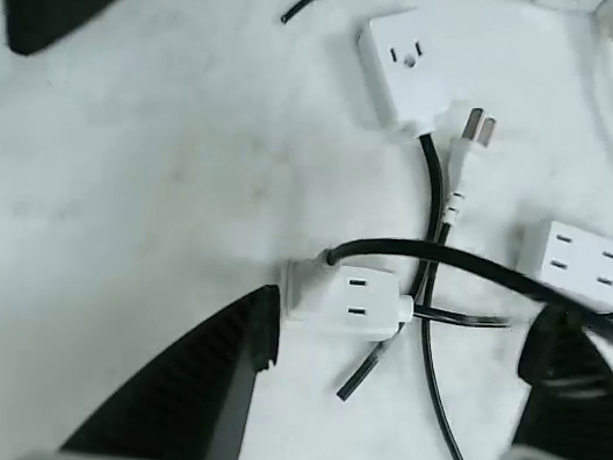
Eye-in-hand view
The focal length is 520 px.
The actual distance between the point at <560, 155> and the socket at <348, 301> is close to 5 inches.
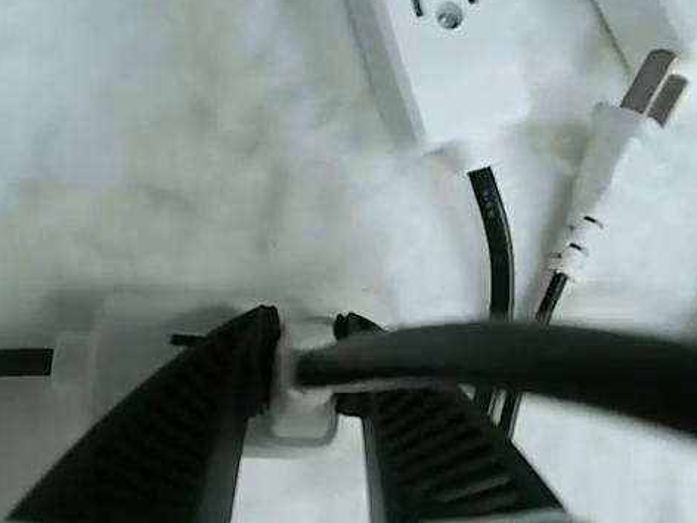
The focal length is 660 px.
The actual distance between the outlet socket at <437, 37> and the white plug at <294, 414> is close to 3 inches.
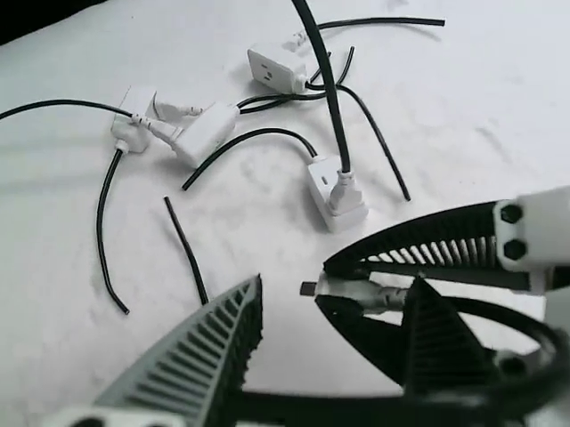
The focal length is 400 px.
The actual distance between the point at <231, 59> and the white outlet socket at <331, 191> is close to 7 inches.
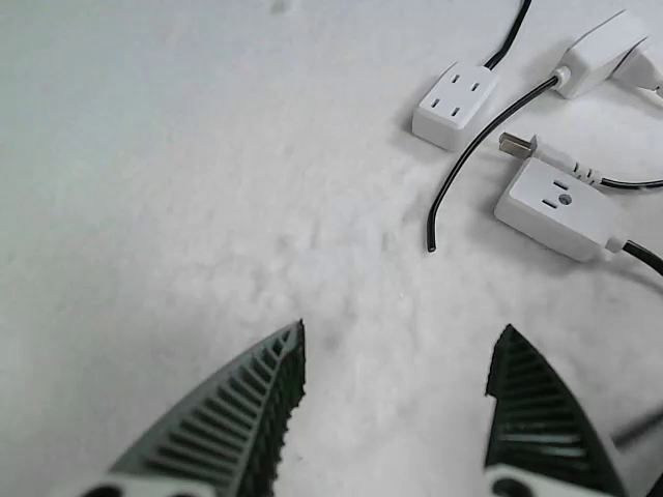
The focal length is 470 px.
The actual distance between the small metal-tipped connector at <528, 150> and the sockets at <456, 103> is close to 2 inches.
